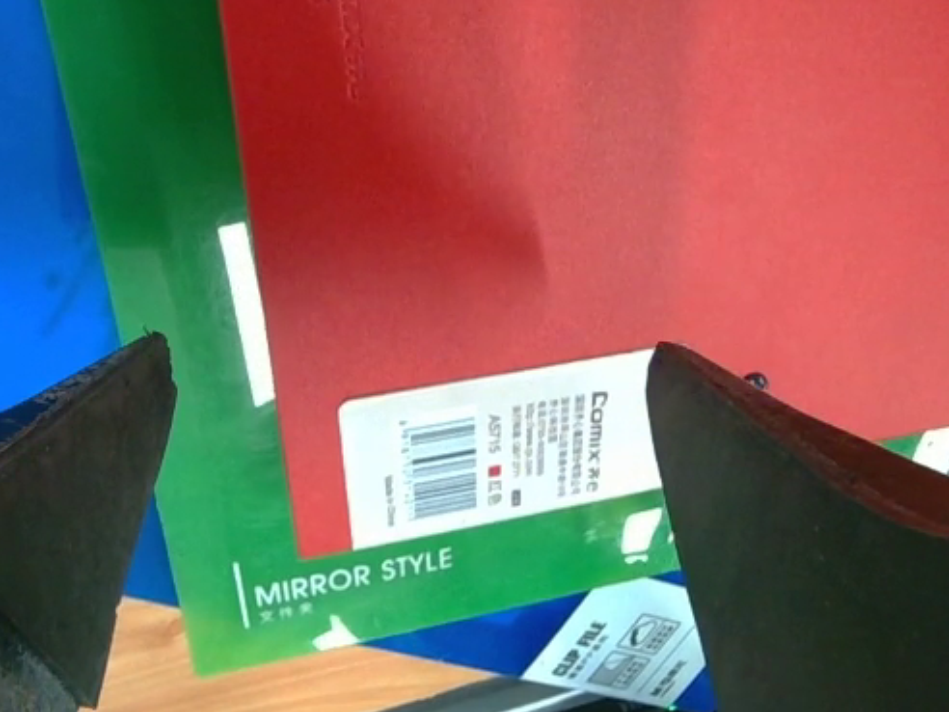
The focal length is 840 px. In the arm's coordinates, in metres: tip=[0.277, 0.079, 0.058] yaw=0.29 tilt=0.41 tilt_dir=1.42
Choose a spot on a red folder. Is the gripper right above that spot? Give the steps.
Red folder: at (728, 68)
Going straight down, the gripper lands at: (392, 302)
Gap right in the image ≈ 0.066 m
Gap up in the image ≈ 0.043 m
Image right, in the arm's axes = (cos(yaw), sin(yaw)) = (cos(0.29), sin(0.29)) = (0.958, 0.286)
Image up, in the arm's axes = (-sin(yaw), cos(yaw)) = (-0.286, 0.958)
Move = gap right × image right + gap up × image up = 0.066 × (0.958, 0.286) + 0.043 × (-0.286, 0.958) = (0.051, 0.060) m
New position = tip + move = (0.277, 0.079) + (0.051, 0.060) = (0.328, 0.139) m
Distance to move = √(0.051² + 0.060²) = 0.079 m
Lined up (within 0.02 m)? 0.079 ≥ 0.02, so no
